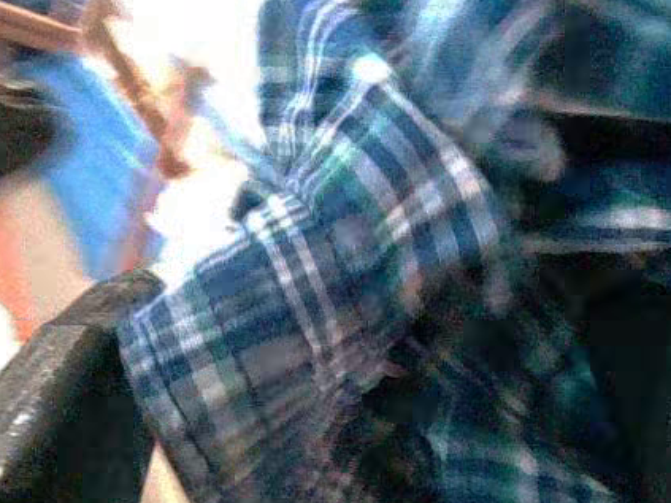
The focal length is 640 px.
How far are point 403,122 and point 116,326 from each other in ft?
0.123

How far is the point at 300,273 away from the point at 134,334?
0.019m

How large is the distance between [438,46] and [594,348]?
5.4cm

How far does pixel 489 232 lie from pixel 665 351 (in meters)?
0.032

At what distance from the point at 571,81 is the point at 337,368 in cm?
4.1

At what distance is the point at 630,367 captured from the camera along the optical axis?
8.8 centimetres

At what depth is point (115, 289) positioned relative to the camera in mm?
75

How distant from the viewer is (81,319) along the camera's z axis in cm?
7.0

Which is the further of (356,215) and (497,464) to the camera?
(497,464)

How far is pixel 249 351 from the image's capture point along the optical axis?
0.220ft

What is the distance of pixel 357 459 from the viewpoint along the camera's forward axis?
10.3 centimetres

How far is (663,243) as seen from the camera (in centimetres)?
8.8

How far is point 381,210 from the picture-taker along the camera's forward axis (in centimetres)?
6.8

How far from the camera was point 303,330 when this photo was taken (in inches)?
2.68

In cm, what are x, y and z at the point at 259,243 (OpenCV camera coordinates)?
(-0.8, -0.1, 6.7)

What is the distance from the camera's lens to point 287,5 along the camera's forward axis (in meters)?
0.087

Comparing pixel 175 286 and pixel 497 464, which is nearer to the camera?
pixel 175 286

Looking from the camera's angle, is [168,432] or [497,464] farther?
[497,464]

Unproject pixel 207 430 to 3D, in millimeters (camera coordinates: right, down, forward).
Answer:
(-14, 20, 71)

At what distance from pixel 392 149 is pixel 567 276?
0.124 feet

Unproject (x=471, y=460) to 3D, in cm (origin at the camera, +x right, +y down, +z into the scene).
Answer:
(2.2, 3.5, 10.4)
